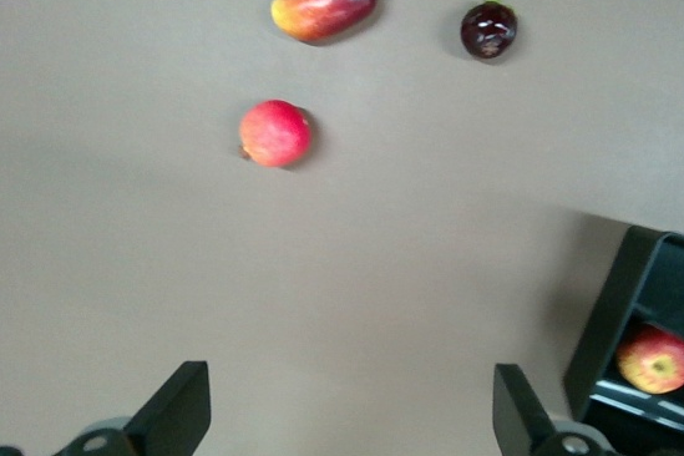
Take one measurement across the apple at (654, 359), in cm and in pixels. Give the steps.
True size ≈ 7.2 cm
Opposite edges: (640, 389), (669, 331)
Size in pixels = √((669 − 640)² + (389 − 331)²) = 65 px
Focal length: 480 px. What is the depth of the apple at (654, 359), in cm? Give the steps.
Distance = focal length × true size / size in pixels = 480 × 7.2 / 65 = 53.2 cm
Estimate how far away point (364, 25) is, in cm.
57.6
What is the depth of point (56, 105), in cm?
64.8
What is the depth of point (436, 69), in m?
0.57
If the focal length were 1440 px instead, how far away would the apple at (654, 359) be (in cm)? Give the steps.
Distance = focal length × true size / size in pixels = 1440 × 7.2 / 65 = 159.5 cm
